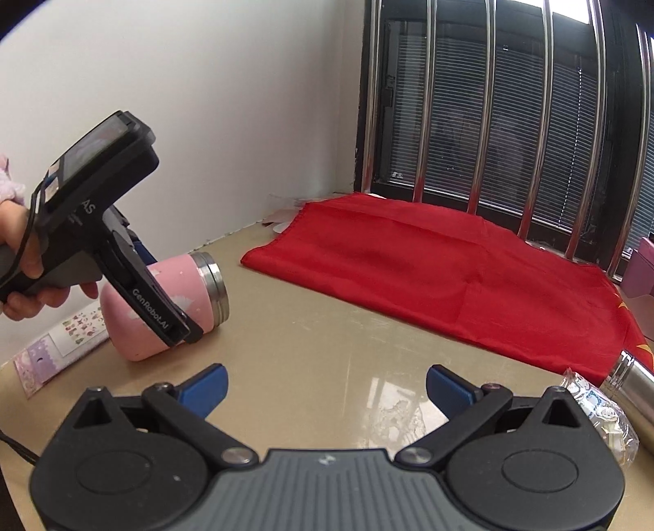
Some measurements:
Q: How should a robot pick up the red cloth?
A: Pinch a loose edge or fold of the fabric and lift it slowly so it doesn't drag nearby items.
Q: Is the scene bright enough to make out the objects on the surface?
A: Yes, the surface is well lit and the objects on it are easy to make out.
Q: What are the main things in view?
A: Red cloth, pink container, clear crinkled plastic, metallic cylinder, patterned box, handheld black device, barred window, gripper
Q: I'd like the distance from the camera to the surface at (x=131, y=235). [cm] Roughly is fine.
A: 23 cm
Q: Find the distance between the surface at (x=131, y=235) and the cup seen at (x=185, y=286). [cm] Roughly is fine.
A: 7 cm
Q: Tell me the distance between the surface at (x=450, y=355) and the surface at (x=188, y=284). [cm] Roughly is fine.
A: 25 cm
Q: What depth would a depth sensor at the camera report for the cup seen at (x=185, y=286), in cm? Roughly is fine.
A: 24 cm
